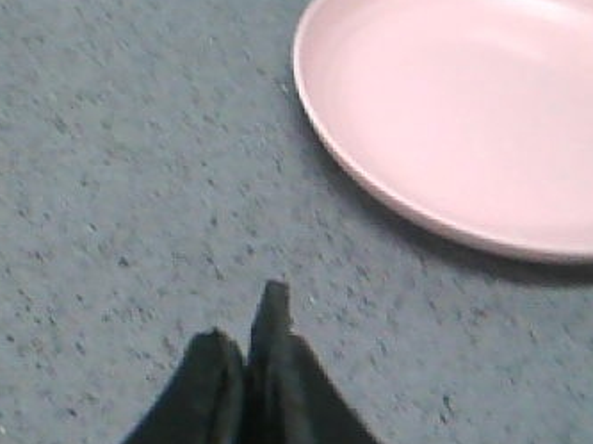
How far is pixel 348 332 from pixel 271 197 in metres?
0.072

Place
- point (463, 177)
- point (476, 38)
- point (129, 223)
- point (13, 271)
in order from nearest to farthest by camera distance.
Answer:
point (13, 271)
point (129, 223)
point (463, 177)
point (476, 38)

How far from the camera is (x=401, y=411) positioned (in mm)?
304

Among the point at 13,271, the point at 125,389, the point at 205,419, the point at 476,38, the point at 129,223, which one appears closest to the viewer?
the point at 205,419

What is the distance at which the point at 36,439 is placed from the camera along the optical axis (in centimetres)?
28.3

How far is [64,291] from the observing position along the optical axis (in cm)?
32.3

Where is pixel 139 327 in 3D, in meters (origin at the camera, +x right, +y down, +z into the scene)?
(-0.057, 0.038, 0.315)

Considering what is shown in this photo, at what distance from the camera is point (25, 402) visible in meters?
0.292

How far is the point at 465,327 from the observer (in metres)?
0.330

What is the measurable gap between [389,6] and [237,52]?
0.081 meters

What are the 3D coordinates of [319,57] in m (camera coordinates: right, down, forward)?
(0.011, -0.076, 0.405)

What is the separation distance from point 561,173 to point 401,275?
95mm

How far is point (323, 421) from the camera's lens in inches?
3.76

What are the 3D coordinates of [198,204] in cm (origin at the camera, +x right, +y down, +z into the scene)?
(-4.0, -0.7, 35.8)

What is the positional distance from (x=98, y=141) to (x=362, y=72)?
0.130 metres

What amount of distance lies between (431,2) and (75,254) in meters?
0.230

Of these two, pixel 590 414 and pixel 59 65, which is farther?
pixel 59 65

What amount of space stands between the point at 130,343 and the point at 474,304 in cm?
13.0

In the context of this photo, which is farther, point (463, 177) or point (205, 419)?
point (463, 177)

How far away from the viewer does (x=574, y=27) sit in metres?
0.446

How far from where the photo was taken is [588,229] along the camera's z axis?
36.1cm

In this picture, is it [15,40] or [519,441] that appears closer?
[519,441]

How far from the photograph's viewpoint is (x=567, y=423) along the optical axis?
12.10 inches
